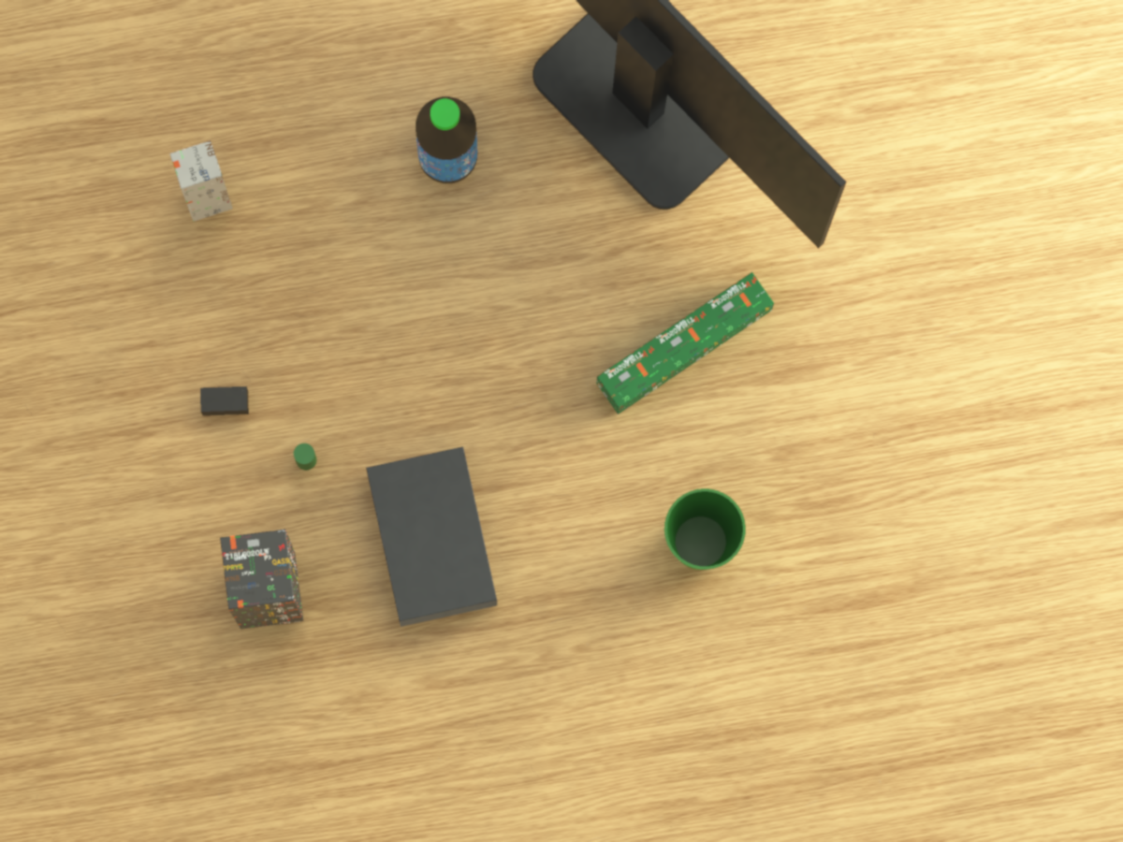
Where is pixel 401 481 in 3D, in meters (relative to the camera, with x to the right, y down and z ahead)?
(-0.168, 0.063, 4.510)

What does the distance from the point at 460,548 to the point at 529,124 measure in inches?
18.70

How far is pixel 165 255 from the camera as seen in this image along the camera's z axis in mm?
4600

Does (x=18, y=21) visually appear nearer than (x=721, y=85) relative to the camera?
No

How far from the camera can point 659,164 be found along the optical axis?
4611 mm

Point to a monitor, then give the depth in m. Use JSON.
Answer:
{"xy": [678, 112], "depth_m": 4.620}

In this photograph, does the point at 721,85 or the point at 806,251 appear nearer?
the point at 721,85

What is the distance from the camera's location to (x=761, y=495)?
179.83 inches

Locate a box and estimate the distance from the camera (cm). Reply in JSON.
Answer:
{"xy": [431, 536], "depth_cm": 450.2}

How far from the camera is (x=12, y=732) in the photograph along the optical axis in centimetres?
452.1

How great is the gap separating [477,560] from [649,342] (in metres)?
0.295

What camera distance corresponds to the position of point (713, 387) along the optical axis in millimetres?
4585

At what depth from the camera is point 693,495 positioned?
4.465 m

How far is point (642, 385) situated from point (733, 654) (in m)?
0.300

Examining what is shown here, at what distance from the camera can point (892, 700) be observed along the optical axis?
14.882 feet

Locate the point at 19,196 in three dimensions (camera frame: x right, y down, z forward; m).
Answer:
(-0.581, -0.240, 4.608)

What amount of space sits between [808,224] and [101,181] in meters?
0.766

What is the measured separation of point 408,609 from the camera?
4490mm
